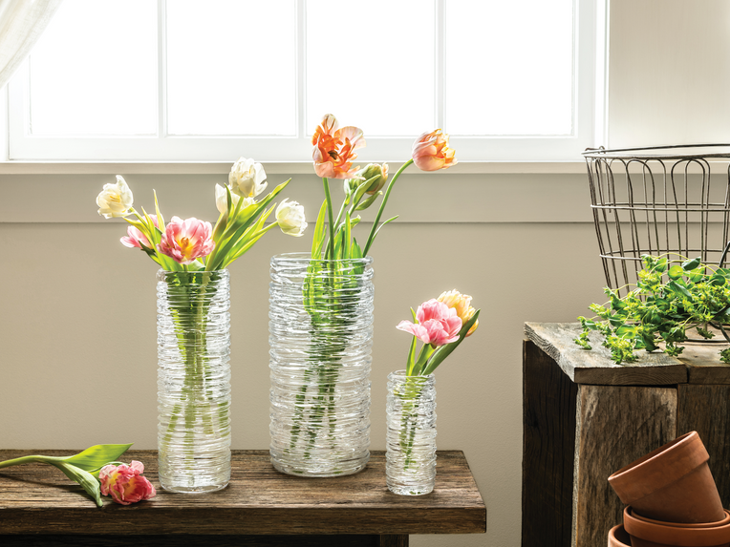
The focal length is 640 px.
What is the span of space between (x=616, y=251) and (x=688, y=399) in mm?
470

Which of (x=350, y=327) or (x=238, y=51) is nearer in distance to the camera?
(x=350, y=327)

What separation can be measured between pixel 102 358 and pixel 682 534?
1083mm

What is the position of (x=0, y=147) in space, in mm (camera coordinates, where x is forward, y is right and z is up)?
(1361, -779, 269)

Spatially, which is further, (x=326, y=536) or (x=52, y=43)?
(x=52, y=43)

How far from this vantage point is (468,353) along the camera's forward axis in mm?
1322

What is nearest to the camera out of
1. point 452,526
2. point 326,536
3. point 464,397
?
point 452,526

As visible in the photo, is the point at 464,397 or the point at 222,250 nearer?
the point at 222,250

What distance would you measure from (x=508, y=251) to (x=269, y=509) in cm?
70

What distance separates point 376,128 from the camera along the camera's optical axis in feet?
4.60

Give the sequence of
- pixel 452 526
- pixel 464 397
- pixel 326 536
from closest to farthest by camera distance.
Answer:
pixel 452 526 < pixel 326 536 < pixel 464 397

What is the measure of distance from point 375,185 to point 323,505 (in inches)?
18.9

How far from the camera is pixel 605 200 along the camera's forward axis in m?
1.27

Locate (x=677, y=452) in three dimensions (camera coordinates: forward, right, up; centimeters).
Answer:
(73, 35, -20)

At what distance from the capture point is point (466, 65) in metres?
1.40

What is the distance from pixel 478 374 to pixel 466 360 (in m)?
0.04

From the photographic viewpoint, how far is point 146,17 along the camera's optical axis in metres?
1.39

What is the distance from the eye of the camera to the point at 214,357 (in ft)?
3.15

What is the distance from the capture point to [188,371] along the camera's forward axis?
37.4 inches

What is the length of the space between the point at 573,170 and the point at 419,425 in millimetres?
627

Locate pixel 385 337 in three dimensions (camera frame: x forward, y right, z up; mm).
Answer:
(1315, 42, -131)

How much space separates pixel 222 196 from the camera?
0.98 metres

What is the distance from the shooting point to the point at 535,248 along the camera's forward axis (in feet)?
4.29
